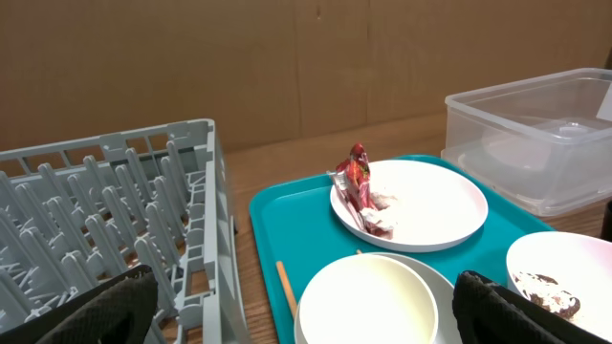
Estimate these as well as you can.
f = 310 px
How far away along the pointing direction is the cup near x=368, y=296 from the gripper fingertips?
roughly 6.6 cm

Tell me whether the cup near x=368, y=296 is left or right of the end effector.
right

